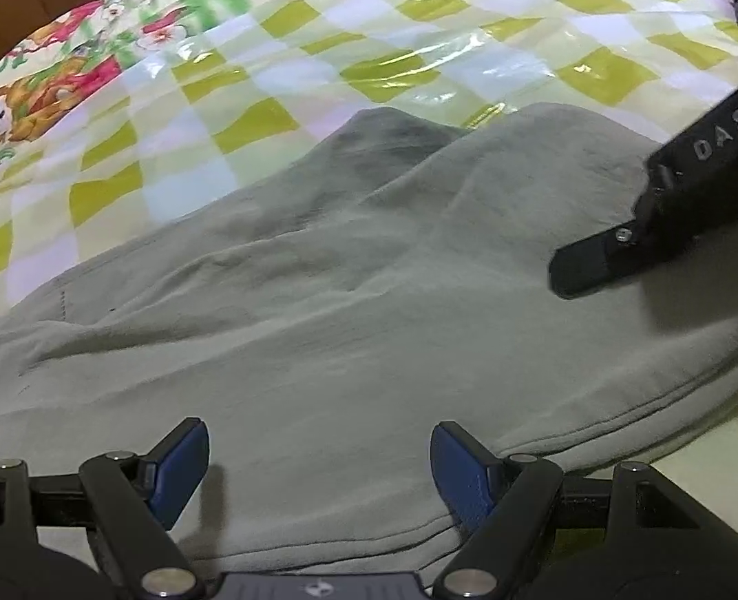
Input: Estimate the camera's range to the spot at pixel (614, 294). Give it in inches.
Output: Somewhere near 7.0 in.
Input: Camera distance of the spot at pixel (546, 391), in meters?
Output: Looks like 0.162 m.
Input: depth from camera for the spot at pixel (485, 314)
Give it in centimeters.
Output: Estimated at 18.7 cm.
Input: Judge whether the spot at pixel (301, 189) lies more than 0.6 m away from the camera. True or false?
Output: false
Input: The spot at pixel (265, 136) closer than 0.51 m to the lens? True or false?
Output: true
